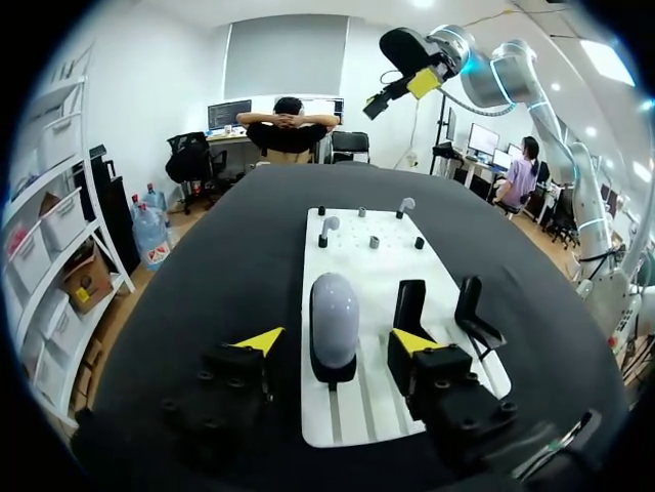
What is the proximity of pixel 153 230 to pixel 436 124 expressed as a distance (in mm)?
3318

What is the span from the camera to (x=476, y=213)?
416 mm

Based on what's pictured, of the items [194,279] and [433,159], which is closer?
[194,279]

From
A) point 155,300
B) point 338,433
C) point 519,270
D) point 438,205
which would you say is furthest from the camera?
point 438,205

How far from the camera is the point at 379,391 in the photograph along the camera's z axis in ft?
0.378

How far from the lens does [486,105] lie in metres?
0.284

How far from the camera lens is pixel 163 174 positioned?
1.612 metres

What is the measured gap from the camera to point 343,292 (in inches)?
3.98

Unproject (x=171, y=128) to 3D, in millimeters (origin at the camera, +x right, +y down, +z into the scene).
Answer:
(-1798, -1315, 1528)

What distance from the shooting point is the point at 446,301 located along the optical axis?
18.4 centimetres

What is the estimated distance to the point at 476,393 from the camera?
5.2 centimetres

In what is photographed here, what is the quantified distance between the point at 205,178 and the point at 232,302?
6.549 ft

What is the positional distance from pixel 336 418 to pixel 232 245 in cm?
22.4

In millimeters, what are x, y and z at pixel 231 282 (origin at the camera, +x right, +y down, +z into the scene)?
(-106, 32, 197)

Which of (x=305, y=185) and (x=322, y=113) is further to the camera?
(x=322, y=113)

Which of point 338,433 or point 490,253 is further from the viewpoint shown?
point 490,253

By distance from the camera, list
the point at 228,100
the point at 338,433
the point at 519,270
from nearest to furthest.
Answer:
the point at 338,433, the point at 519,270, the point at 228,100

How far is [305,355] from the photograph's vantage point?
135 millimetres

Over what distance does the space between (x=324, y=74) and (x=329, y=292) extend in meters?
2.858

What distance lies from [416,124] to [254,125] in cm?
212.7

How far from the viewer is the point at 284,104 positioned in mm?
1203

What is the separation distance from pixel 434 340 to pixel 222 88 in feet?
10.489

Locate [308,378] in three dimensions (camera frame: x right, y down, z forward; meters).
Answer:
(-0.019, 0.082, 0.120)
